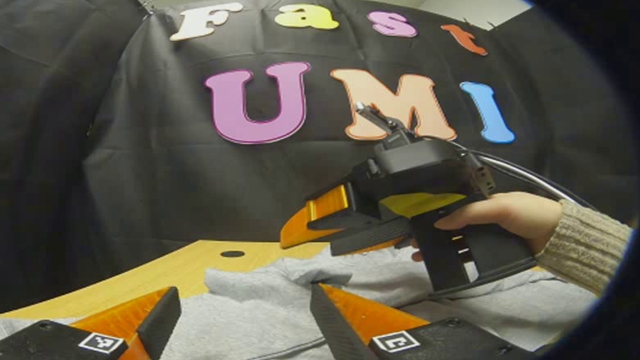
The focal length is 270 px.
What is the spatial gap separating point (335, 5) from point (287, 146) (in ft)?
2.417

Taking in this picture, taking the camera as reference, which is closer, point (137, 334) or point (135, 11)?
point (137, 334)

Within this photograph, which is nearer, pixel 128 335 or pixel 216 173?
pixel 128 335

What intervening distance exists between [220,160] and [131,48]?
65.5cm

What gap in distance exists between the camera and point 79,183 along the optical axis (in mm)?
558

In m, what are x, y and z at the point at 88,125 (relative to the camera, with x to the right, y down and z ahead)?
(-0.727, -0.226, 0.586)

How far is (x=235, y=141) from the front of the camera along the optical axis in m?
0.747

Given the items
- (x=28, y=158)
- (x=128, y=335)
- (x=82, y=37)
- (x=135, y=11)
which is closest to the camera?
(x=128, y=335)

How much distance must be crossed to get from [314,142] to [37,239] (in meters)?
0.876

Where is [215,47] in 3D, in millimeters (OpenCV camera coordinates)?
(-333, -542, 765)

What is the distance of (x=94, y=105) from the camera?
1.956 ft

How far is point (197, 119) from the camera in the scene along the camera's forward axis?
73.1 centimetres

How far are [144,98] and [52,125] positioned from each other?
34.0 centimetres

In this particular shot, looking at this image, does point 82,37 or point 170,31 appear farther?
point 170,31

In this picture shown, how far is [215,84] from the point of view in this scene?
74.8 centimetres

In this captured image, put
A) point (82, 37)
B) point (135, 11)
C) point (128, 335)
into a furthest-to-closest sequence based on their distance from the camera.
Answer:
point (135, 11), point (82, 37), point (128, 335)

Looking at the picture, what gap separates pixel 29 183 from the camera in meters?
0.355

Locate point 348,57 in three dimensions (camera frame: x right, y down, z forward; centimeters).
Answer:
(12.3, -46.5, 80.3)

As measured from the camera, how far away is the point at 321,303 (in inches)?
5.23

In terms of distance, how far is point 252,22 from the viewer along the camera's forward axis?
2.673 ft

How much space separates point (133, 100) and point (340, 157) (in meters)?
0.718

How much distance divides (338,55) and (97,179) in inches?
37.02

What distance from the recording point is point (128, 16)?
2.078 feet
